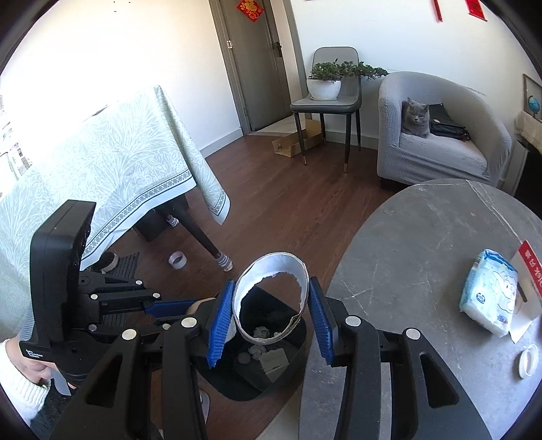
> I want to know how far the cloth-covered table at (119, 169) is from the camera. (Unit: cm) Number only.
36.0
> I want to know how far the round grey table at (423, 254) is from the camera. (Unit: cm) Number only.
15.0
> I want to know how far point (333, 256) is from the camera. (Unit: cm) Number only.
79.4
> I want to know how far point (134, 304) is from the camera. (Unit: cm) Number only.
15.0
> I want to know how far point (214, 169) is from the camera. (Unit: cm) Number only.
161.7
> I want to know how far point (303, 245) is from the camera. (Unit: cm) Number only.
86.6
